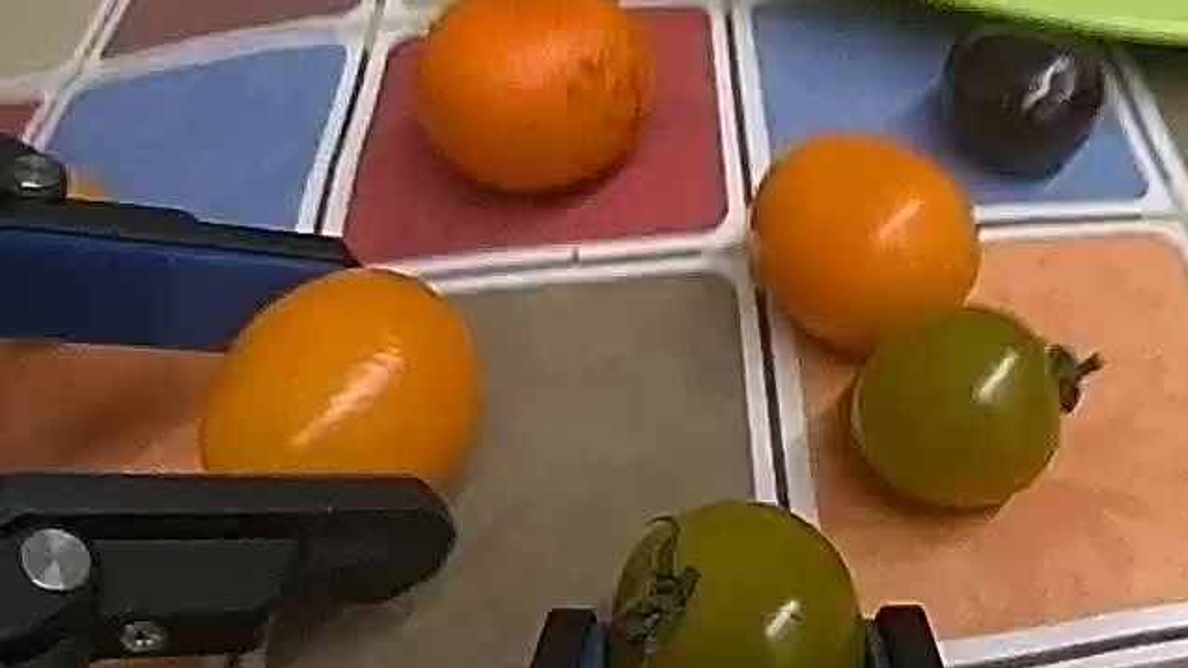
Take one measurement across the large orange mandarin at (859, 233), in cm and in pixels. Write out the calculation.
Actual span ≈ 3.0 cm
Edges: (763, 284), (954, 183)
Span in the image = sqrt((954 - 763)^2 + (284 - 183)^2) = 216 px
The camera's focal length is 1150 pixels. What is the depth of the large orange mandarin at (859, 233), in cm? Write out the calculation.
Distance from the camera = focal length * actual span / span in the image = 1150 * 3.0 / 216 = 16.0 cm
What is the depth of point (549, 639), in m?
0.107
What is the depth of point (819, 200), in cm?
15.6
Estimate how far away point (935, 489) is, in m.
0.142
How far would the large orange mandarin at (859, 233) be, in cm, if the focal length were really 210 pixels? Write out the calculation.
Distance from the camera = focal length * actual span / span in the image = 210 * 3.0 / 216 = 2.9 cm
